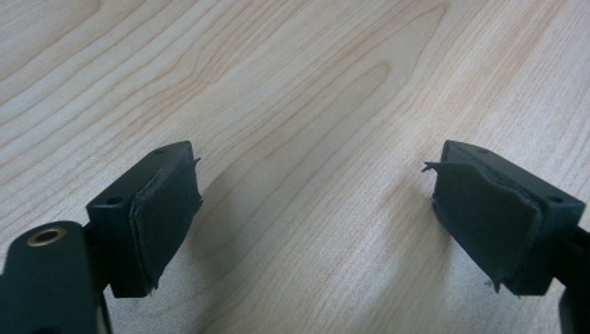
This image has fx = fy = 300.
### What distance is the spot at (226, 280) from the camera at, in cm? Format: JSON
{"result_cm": 9.1}

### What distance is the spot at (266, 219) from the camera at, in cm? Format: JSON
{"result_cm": 9.9}

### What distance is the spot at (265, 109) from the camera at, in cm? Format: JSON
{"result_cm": 11.6}

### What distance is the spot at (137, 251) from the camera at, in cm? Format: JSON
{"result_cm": 6.1}

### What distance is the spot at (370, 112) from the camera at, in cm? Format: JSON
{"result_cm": 11.6}

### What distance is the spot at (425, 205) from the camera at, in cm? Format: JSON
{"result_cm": 10.1}

